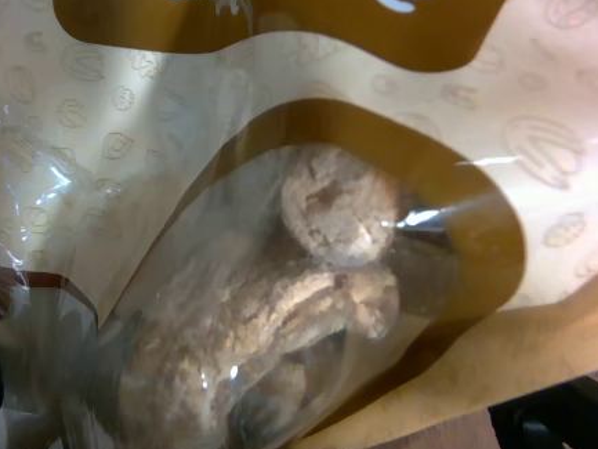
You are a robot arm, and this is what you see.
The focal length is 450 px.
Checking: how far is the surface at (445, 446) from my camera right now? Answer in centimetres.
approximately 11.0 cm

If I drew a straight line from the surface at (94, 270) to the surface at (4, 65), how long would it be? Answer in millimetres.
approximately 39 mm

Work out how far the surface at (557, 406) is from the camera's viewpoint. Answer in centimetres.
approximately 8.0 cm

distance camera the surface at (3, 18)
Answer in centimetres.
approximately 6.8 cm

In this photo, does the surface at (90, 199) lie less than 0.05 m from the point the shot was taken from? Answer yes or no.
no

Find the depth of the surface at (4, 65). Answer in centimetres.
approximately 7.0 cm

